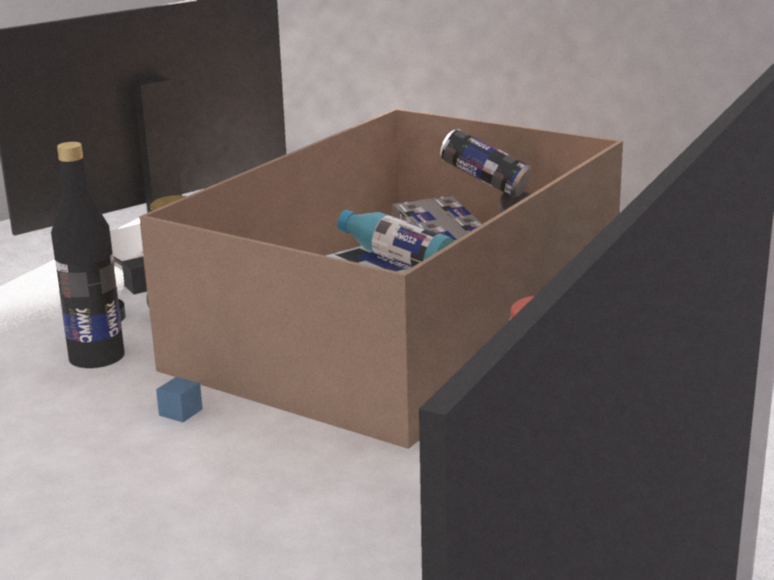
range delta the monitor at (138, 106) minus the cube at (179, 399) - 0.5 metres
range delta the spot at (171, 157) minus the spot at (340, 279) - 0.6 metres
range delta the spot at (739, 47) minus the spot at (329, 363) - 0.5 metres
farther from lens, the bottle at (392, 236) or the spot at (183, 174) - the spot at (183, 174)
depth to the spot at (171, 288) - 1.6 metres
